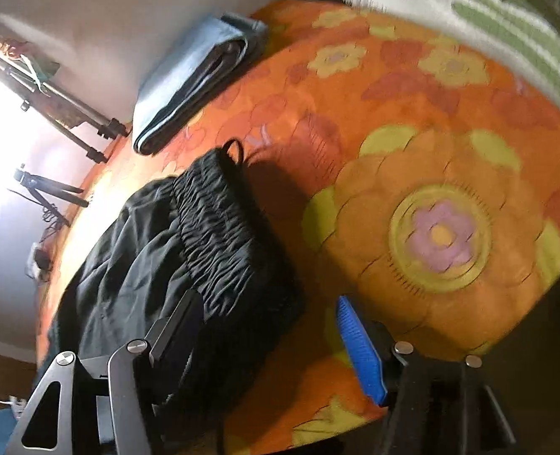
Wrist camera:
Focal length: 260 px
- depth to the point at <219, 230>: 0.157 m
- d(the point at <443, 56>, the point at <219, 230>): 0.255 m
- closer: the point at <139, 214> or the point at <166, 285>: The point at <166, 285>
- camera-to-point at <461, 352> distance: 0.096 m
